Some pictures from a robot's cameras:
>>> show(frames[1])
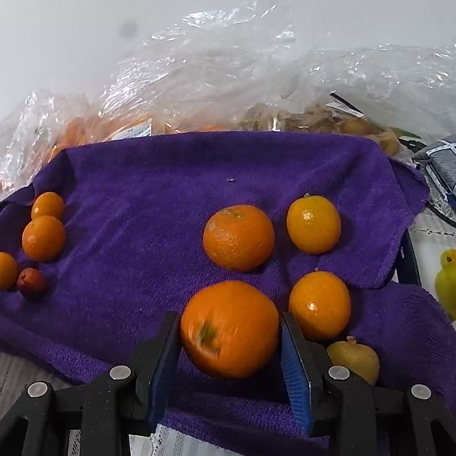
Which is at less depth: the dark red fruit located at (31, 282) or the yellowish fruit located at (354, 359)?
Looks like the yellowish fruit.
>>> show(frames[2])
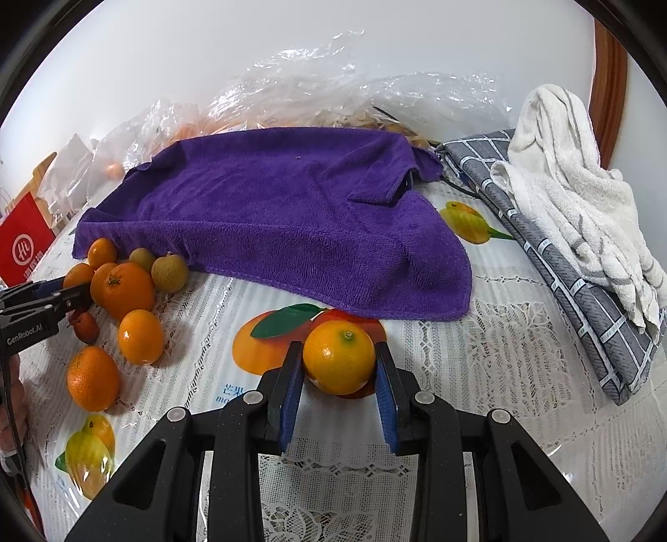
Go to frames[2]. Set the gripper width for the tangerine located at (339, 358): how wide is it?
30 mm, roughly.
